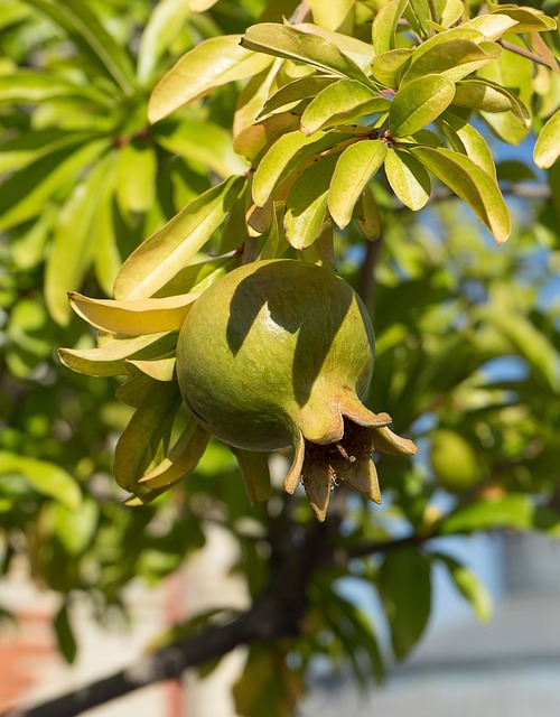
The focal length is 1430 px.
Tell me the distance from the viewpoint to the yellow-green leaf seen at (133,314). The yellow-green leaf seen at (133,314) is at a depth of 46.7 cm.
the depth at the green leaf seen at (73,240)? In this image, the depth of the green leaf seen at (73,240) is roughly 70.3 cm.
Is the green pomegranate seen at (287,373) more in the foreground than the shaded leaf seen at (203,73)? yes
